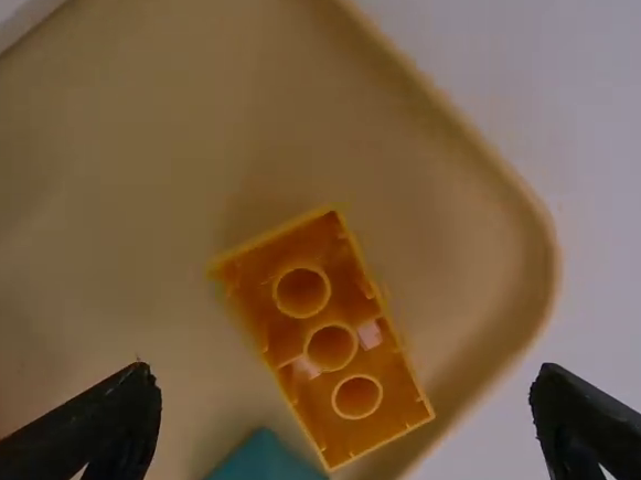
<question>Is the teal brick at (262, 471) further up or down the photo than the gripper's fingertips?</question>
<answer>down</answer>
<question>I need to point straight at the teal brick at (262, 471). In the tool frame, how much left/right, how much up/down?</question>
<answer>left: 2.2 cm; down: 4.1 cm</answer>
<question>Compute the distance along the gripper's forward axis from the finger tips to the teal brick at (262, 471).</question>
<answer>about 0.9 cm</answer>
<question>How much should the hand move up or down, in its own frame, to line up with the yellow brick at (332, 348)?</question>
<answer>up: 0.1 cm</answer>
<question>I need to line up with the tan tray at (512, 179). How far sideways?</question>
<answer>right: 4.9 cm</answer>
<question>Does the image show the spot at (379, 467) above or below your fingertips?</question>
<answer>below</answer>
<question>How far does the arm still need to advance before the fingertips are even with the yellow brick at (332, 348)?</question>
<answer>about 1.2 cm</answer>
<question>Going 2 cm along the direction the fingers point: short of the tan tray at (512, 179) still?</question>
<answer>yes</answer>
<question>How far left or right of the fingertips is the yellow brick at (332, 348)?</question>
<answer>left: 0.2 cm</answer>
